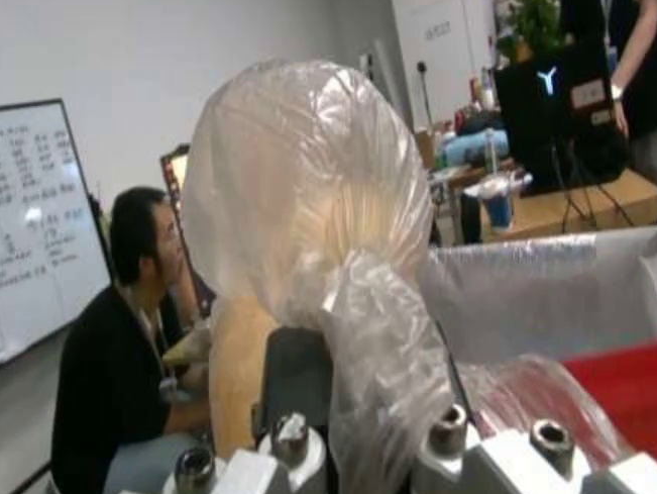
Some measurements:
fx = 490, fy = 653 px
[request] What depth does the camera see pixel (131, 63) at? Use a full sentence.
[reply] By my estimate, pixel (131, 63) is 3.20 m from the camera.
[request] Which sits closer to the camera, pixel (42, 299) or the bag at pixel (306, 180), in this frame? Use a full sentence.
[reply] Checking pixel (42, 299) against the bag at pixel (306, 180), the one with less depth is the bag at pixel (306, 180).
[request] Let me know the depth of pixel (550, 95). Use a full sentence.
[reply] The camera sees pixel (550, 95) at a depth of 1.66 m.
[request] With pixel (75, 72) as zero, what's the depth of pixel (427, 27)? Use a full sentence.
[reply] From the camera, pixel (427, 27) is more distant than pixel (75, 72) by 2.85 m.
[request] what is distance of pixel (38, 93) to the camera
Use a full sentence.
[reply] In camera coordinates, pixel (38, 93) has a depth of 2.58 m.
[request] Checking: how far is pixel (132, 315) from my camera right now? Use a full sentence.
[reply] From where the picture was taken, pixel (132, 315) is about 1.56 m away.
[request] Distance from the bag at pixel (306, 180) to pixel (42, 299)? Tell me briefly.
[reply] Straight-line distance, pixel (42, 299) to the bag at pixel (306, 180): 2.61 m.
